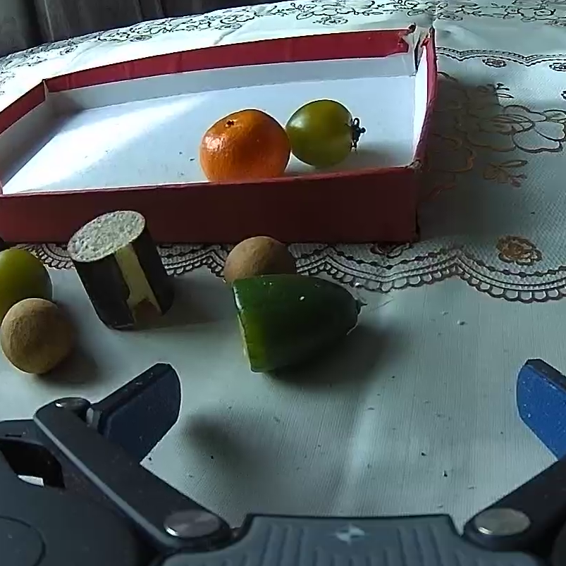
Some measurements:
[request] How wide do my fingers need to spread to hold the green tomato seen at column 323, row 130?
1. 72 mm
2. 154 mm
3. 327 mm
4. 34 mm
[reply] 4.
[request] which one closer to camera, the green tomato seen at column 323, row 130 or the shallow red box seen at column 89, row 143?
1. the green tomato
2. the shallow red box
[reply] 1.
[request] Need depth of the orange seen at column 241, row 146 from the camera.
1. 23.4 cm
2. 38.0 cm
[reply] 1.
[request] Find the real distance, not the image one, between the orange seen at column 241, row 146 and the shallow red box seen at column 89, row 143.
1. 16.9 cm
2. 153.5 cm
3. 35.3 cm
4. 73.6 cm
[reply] 1.
